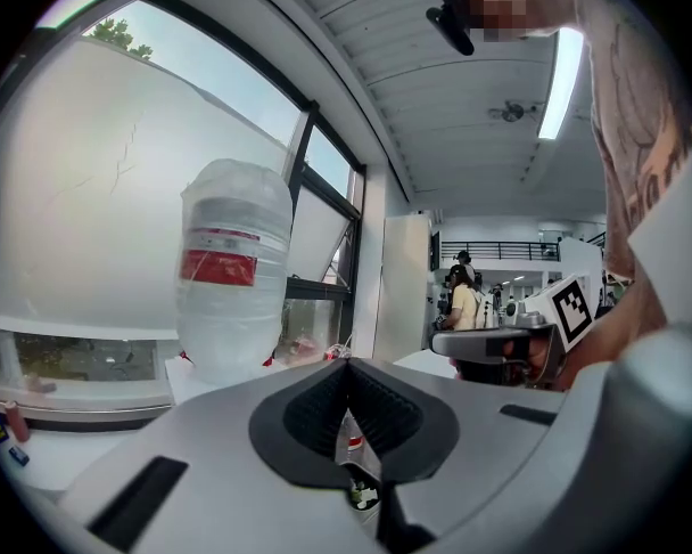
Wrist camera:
* **depth to the point at 321,170 (meters):** 1.4
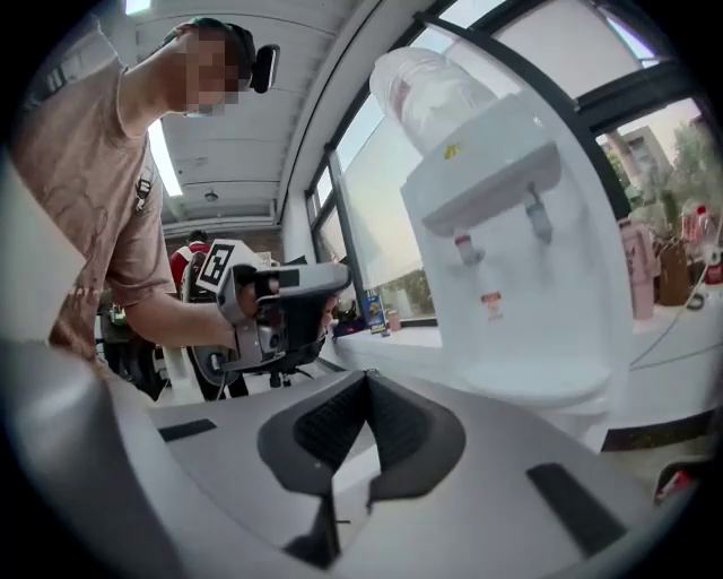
* **depth to the dispenser at 510,225 (meters):** 0.2
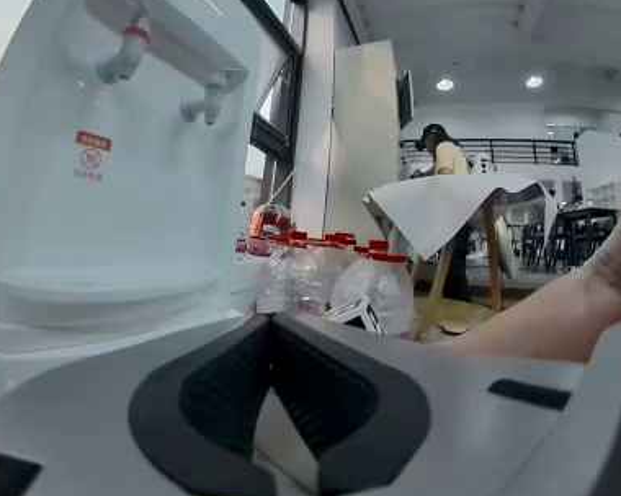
* **depth to the point at 288,116 (meters):** 1.5
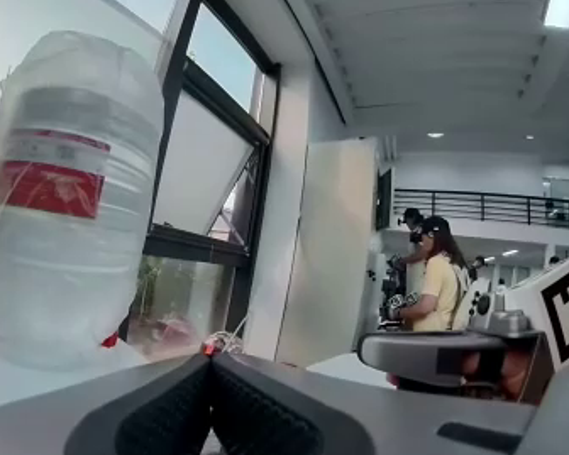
* **depth to the point at 226,335 (meters):** 1.2
